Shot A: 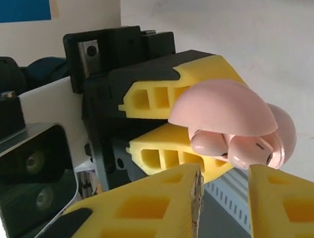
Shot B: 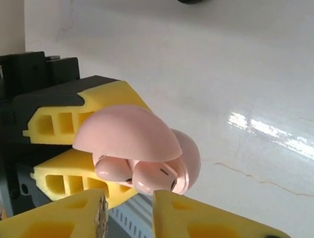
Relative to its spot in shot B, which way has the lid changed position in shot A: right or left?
right
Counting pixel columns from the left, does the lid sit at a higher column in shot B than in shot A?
no
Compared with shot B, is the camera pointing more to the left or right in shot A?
left
